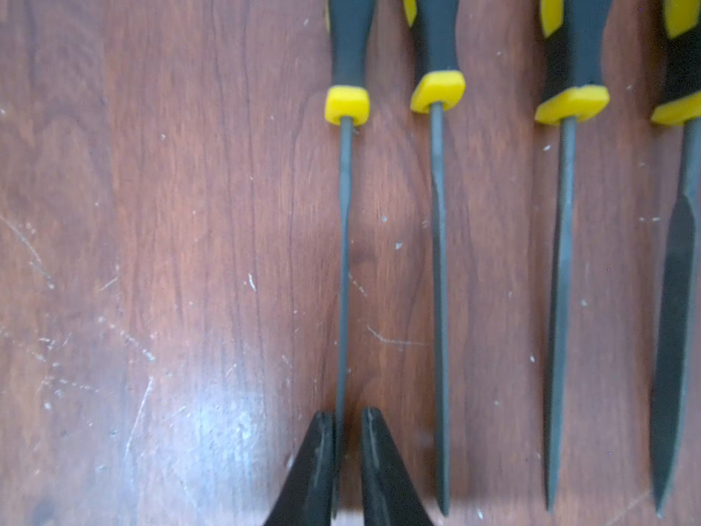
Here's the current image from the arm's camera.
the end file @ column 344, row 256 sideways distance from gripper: 0.3cm to the left
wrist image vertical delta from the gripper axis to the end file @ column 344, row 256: 4.7cm up
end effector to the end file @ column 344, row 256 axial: 2.2cm
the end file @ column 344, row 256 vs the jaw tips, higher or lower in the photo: higher
